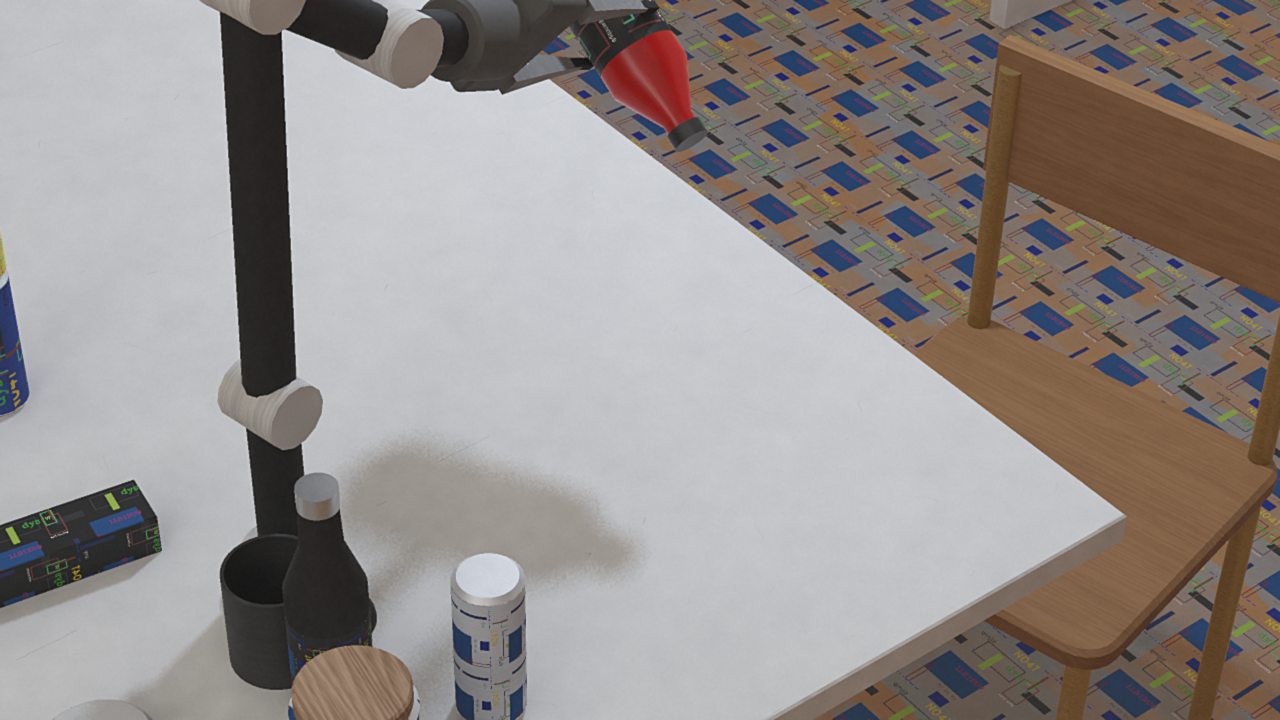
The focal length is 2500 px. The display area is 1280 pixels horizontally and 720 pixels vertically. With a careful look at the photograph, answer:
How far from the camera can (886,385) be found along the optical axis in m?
2.15

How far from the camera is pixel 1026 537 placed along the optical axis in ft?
6.58

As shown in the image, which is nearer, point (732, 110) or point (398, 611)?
point (398, 611)

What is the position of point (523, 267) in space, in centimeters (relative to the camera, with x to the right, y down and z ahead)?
(-10.6, -8.4, 227.3)

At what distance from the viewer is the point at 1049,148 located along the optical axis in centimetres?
280.1

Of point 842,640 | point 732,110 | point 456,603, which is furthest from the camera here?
point 732,110

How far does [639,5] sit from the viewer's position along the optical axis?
1.95m

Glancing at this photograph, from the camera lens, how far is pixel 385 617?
192.3 cm

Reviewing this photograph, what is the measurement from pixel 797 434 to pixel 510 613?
41.9 centimetres

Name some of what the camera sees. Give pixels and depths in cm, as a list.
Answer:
- bottle [323,578]: 172.1 cm

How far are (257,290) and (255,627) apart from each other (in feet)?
0.83

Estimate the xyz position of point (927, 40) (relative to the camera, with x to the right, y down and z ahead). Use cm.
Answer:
(50.3, -56.0, 436.9)

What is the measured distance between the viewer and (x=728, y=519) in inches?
79.37

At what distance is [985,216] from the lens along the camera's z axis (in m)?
2.90

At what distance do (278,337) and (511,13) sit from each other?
289mm

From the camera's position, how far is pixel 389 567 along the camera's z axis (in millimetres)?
1966

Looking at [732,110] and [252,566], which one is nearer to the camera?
[252,566]

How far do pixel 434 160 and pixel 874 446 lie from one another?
1.867ft
